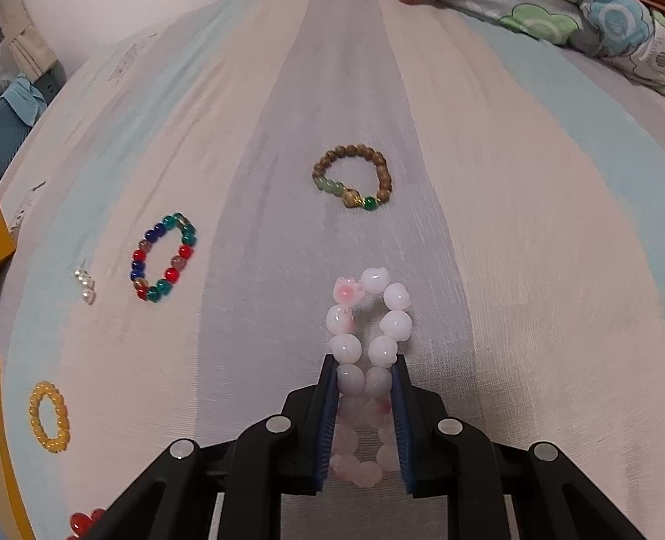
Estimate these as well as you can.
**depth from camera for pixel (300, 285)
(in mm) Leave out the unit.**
175

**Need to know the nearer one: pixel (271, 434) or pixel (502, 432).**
pixel (271, 434)

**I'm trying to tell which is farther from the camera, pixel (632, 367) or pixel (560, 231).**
pixel (560, 231)

